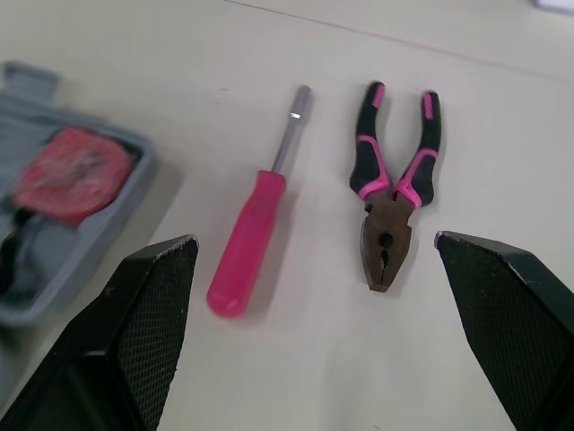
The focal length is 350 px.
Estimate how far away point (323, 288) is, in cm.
18.8
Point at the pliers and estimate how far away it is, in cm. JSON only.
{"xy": [389, 206], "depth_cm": 19.8}
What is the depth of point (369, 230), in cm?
19.3
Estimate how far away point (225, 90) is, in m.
0.260
